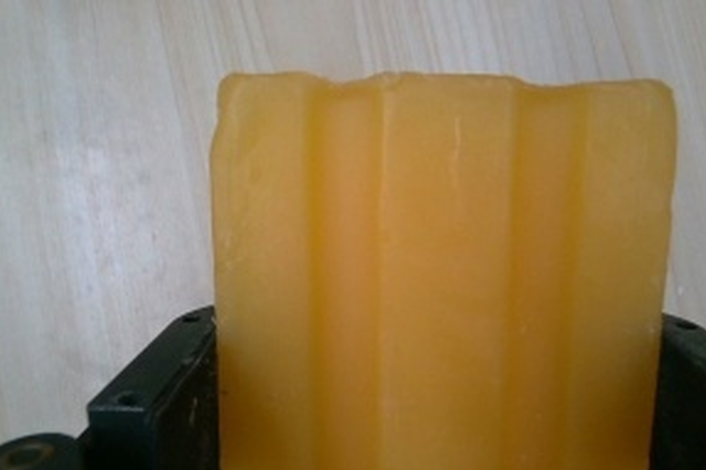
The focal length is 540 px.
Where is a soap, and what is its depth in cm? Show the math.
Position in the image: (444, 203)
Edges: (217, 332), (658, 332)
Apparent size = 658 − 217 = 441 px
Physical size ≈ 6.6 cm
Depth = focal length × physical size / apparent size = 540 × 6.6 / 441 = 8.1 cm
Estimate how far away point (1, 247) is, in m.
0.199
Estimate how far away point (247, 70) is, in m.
0.210
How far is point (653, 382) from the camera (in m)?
0.081
